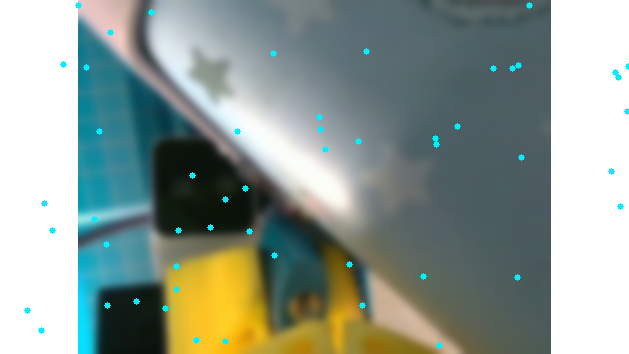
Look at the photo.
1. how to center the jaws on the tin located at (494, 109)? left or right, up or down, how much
Right by 0.02 meters / up by 0.05 meters.
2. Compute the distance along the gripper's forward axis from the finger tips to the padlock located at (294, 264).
0.02 meters.
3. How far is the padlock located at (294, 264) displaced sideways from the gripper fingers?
Left by 0.01 meters.
